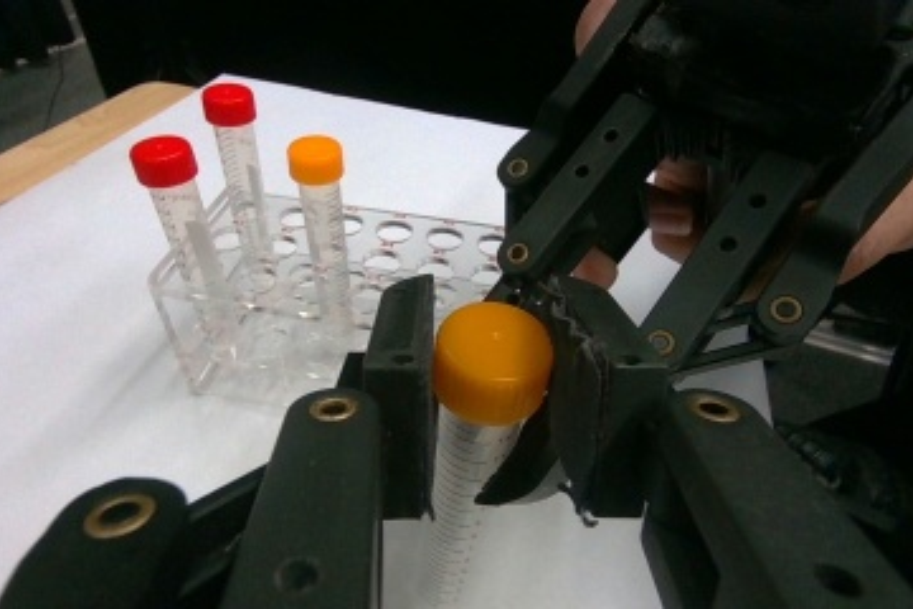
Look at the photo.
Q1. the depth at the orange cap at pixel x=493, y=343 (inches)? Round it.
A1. 4 in

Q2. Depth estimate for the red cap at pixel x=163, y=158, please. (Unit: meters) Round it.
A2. 0.19 m

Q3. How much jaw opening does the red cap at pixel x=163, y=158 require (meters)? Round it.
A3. 0.02 m

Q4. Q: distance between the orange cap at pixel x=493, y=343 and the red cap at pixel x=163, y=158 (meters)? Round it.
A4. 0.15 m

